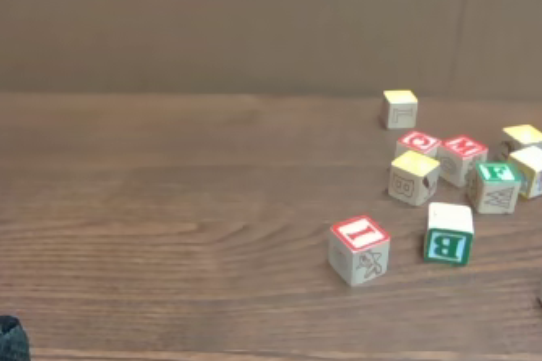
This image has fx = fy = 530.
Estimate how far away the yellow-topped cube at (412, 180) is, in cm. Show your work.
Physical size ≈ 4.1 cm
Edge pixels: (405, 202), (421, 154)
Apparent size = √((421 - 405)² + (202 - 154)²) = 51 px
Depth = focal length × physical size / apparent size = 530 × 4.1 / 51 = 42.6 cm
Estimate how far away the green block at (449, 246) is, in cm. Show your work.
Physical size ≈ 2.9 cm
Edge pixels: (427, 244), (470, 249)
Apparent size = √((470 - 427)² + (249 - 244)²) = 43 px
Depth = focal length × physical size / apparent size = 530 × 2.9 / 43 = 35.7 cm
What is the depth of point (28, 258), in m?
0.37
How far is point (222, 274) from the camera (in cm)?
35.4
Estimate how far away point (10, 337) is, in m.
0.08
